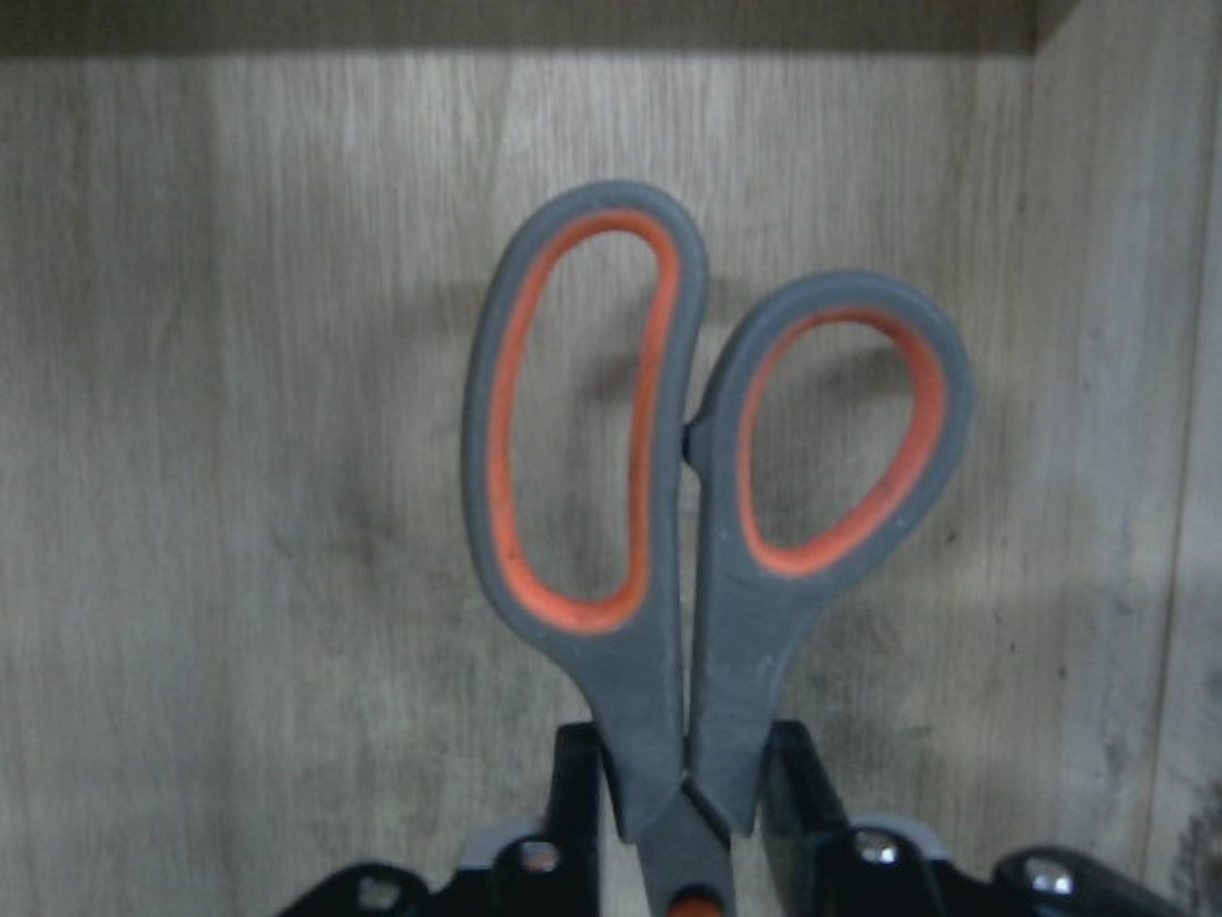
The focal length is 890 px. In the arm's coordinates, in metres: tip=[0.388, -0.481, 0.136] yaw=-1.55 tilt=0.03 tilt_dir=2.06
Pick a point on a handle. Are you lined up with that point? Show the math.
Handle: at (613, 640)
Going straight down, the gripper lands at: (680, 781)
Gap right in the picture ≈ -0.010 m
Gap up in the picture ≈ 0.033 m
Picture right, in the arm's axes = (cos(yaw), sin(yaw)) = (cos(-1.55), sin(-1.55)) = (0.021, -1.000)
Picture up, in the arm's axes = (-sin(yaw), cos(yaw)) = (1.000, 0.021)
Move = gap right × picture right + gap up × picture up = -0.010 × (0.021, -1.000) + 0.033 × (1.000, 0.021) = (0.033, 0.011) m
Goal = tip + move = (0.388, -0.481) + (0.033, 0.011) = (0.421, -0.470) m
Distance to move = √(0.033² + 0.011²) = 0.035 m
Lined up (within 0.02 m)? 0.035 ≥ 0.02, so no
